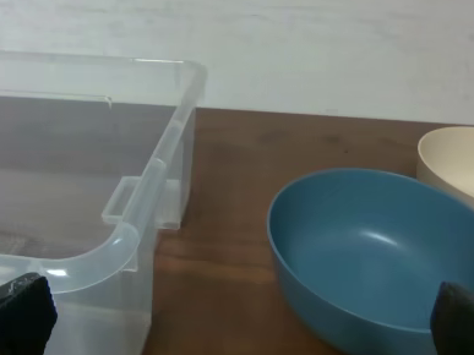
Input: Someone wants to drag the blue bowl near 375,236 to the container near 21,148. Do they drag it right or left in the picture?
Output: left
Input: The container near 21,148 stays where it is. Does the blue bowl near 375,236 need to move up or down in the image to get there?
Output: up
Input: Hey, if I nudge the gripper 40 centimetres forward, are the fingertips going to end up short of the blue bowl near 375,236? (Y/N)
Output: N
